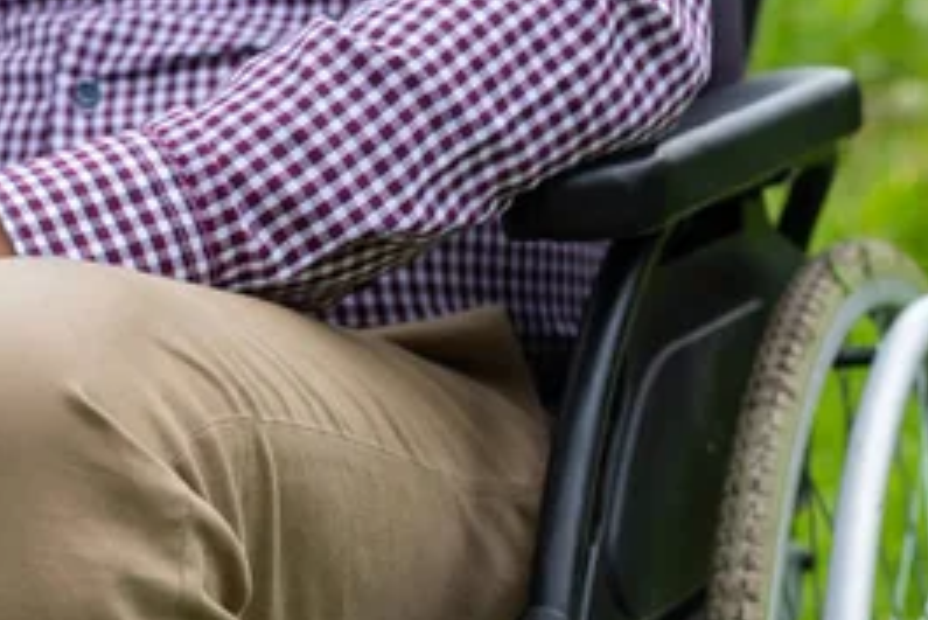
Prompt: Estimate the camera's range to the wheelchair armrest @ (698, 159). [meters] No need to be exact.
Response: 1.7

